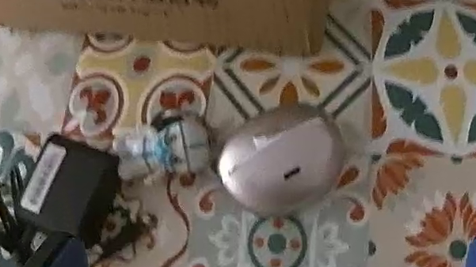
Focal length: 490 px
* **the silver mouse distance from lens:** 9 inches
